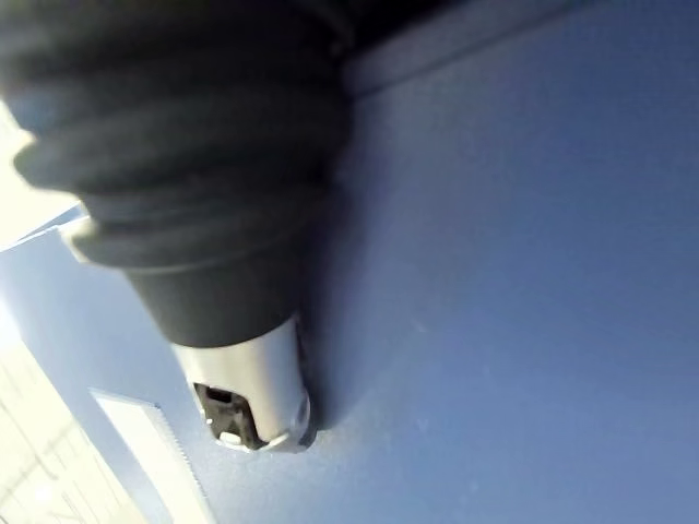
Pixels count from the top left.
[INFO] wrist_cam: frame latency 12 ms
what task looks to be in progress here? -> Can't tell for sure, but a tool tip seems to be held at or close to a flat surface.
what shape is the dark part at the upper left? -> It's roughly cylindrical with bellows-like ridges, narrowing toward the tip.
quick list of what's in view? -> black ribbed sleeve, silver metal tip, blue surface, white strip
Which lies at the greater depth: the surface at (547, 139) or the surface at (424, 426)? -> The surface at (424, 426)
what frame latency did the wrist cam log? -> 12 ms
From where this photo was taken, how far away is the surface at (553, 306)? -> 71 mm
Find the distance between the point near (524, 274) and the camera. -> 72 mm
